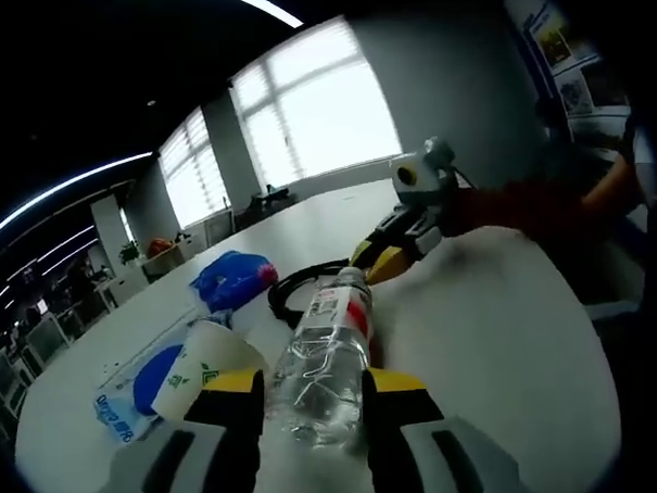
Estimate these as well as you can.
the spot at pixel (340, 162) camera depth: 227.4 centimetres
range offset the spot at pixel (196, 176) behind the spot at pixel (290, 106): 94.2 centimetres
blue soft pack position in the image: (234, 278)
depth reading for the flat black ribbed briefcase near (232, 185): Not in this picture
paper cup pixel: (201, 371)
